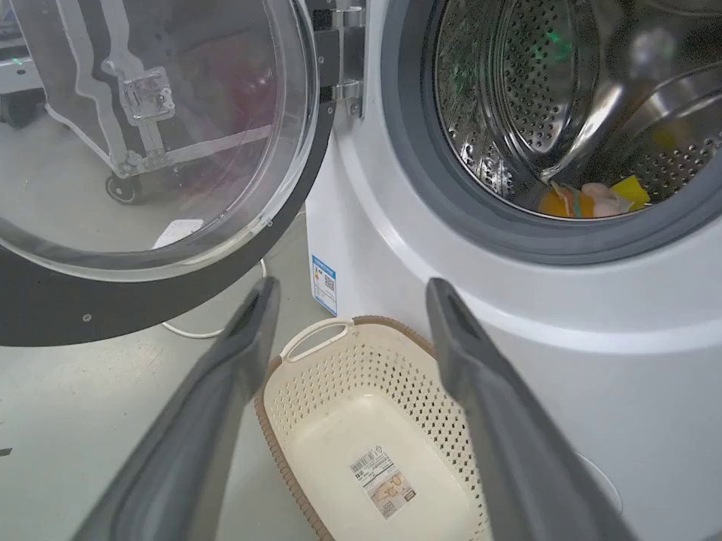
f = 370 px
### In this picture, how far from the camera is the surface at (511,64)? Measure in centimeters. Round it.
65 cm or so.

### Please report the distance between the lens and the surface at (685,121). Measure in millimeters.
It's about 519 mm away.

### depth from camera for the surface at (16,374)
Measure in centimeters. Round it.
It's 61 cm away.

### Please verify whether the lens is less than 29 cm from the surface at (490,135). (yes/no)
no

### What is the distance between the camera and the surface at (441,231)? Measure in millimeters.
Roughly 442 mm from the viewpoint.

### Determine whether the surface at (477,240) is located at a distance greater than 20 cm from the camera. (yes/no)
yes

